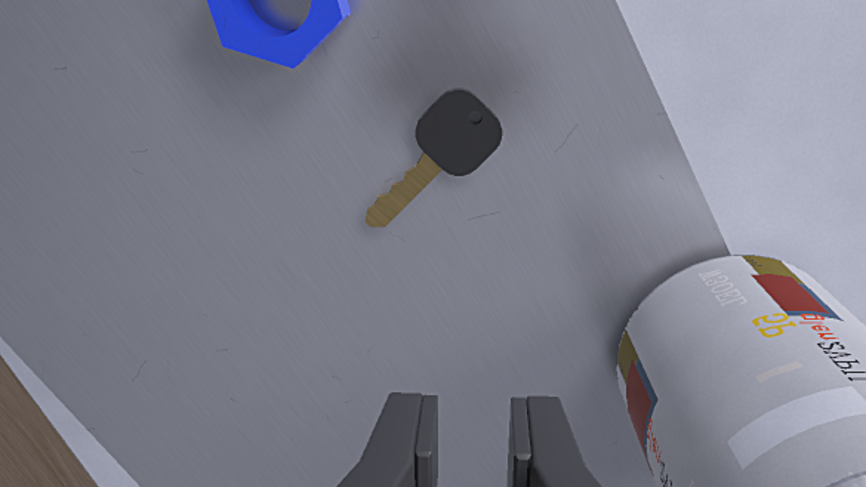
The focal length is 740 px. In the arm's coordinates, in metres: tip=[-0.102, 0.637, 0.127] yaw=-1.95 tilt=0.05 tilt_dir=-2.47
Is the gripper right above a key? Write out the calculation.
Key: at (441, 150)
Where the gripper would land: (462, 197)
Offset right in the image: about -0.007 m
Offset up in the image: about 0.015 m
Image right, in the arm's axes = (cos(yaw), sin(yaw)) = (cos(-1.95), sin(-1.95)) = (-0.370, -0.929)
Image up, in the arm's axes = (-sin(yaw), cos(yaw)) = (0.929, -0.370)
Move = offset right * image right + offset up * image up = -0.007 * (-0.370, -0.929) + 0.015 * (0.929, -0.370) = (0.017, 0.001) m
Target = tip + move = (-0.102, 0.637) + (0.017, 0.001) = (-0.085, 0.638) m
Distance to move = sqrt(0.017^2 + 0.001^2) = 0.017 m
Lined up (within 0.02 m)? 0.017 < 0.02, so yes
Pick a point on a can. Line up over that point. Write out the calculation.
Can: at (777, 407)
Where the gripper would land: (462, 197)
Offset right in the image: about 0.068 m
Offset up in the image: about -0.022 m
Image right, in the arm's axes = (cos(yaw), sin(yaw)) = (cos(-1.95), sin(-1.95)) = (-0.370, -0.929)
Image up, in the arm's axes = (-sin(yaw), cos(yaw)) = (0.929, -0.370)
Move = offset right * image right + offset up * image up = 0.068 * (-0.370, -0.929) + (-0.022) * (0.929, -0.370) = (-0.046, -0.055) m
Target = tip + move = (-0.102, 0.637) + (-0.046, -0.055) = (-0.148, 0.582) m
Distance to move = sqrt((-0.046)^2 + (-0.055)^2) = 0.072 m
Lined up already (within 0.02 m)? 0.072 >= 0.02, so no
